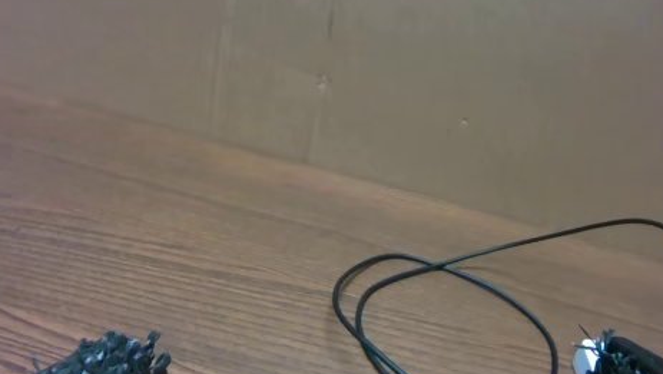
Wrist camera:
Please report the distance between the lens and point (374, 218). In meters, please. 0.547 m
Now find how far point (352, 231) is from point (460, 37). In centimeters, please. 26.9 cm
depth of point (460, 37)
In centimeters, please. 55.5 cm
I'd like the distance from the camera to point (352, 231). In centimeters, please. 51.4 cm
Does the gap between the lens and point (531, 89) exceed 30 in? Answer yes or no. No
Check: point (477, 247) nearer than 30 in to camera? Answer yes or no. Yes
